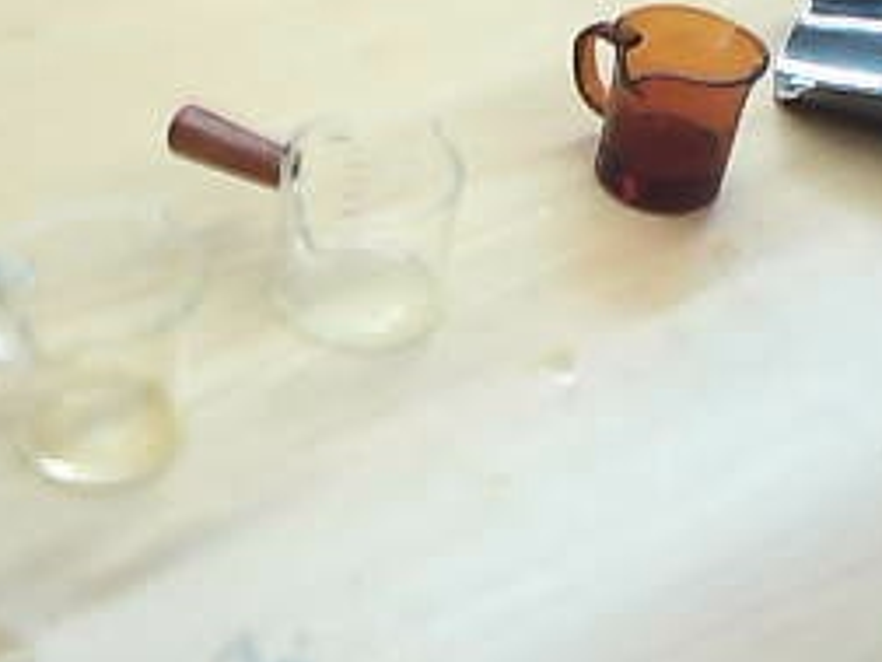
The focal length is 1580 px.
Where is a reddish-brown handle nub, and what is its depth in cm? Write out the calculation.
Position in the image: (211, 141)
Endpoints: (170, 123), (284, 166)
Size in the image = √((284 − 170)² + (166 − 123)²) = 122 px
Physical size ≈ 4.3 cm
Distance from the camera = focal length × physical size ÷ size in the image = 1580 × 4.3 ÷ 122 = 55.7 cm
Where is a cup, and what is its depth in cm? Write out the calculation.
Position in the image: (687, 64)
Endpoints: (616, 192), (687, 10)
Size in the image = √((687 − 616)² + (192 − 10)²) = 195 px
Physical size ≈ 7.5 cm
Distance from the camera = focal length × physical size ÷ size in the image = 1580 × 7.5 ÷ 195 = 60.8 cm
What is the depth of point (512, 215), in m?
0.590
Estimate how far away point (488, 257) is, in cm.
56.8
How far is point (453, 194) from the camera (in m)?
0.597
